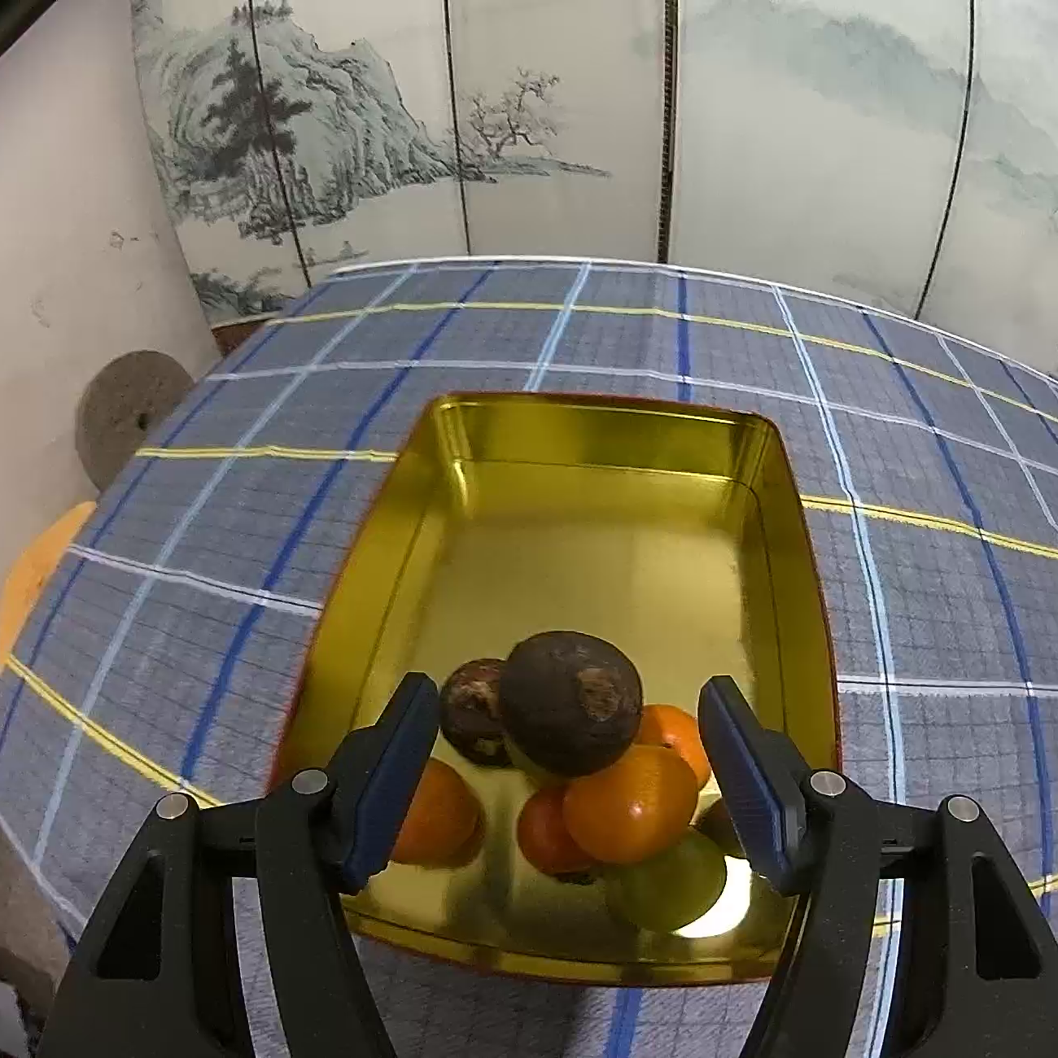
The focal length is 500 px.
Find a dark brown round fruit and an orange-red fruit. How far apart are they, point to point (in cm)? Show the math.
Dark brown round fruit: pixel (570, 692), depth ~ 11.9 cm
Orange-red fruit: pixel (625, 813), depth ~ 11.7 cm
Gap in the image plane ~ 3.7 cm
Depth gap = 11.9 - 11.7 = 0.2 cm
Straight-line distance = sqrt(gap in the image plane**2 + depth gap**2) = sqrt(3.7**2 + 0.2**2) = 3.7 cm
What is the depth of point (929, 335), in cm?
42.1
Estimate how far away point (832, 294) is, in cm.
72.1
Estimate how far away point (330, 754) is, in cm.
16.4
